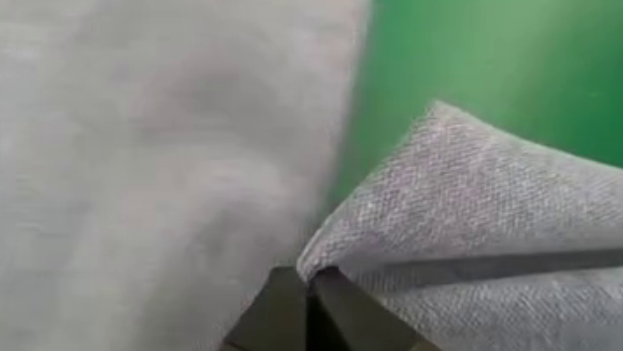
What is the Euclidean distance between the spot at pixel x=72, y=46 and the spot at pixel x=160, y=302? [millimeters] ~75 mm
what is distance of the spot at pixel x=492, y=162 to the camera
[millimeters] ~126 mm
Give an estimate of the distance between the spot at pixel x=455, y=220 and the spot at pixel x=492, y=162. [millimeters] ~15 mm
